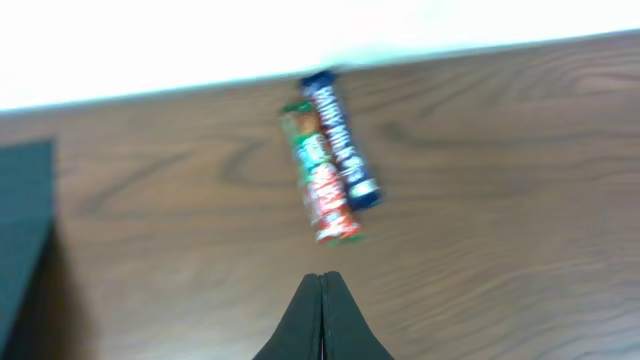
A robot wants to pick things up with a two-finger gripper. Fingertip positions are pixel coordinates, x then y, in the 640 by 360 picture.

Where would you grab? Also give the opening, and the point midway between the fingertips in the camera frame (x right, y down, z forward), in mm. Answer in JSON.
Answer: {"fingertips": [[288, 166], [362, 146]], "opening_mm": 75, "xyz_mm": [9, -21, 317]}

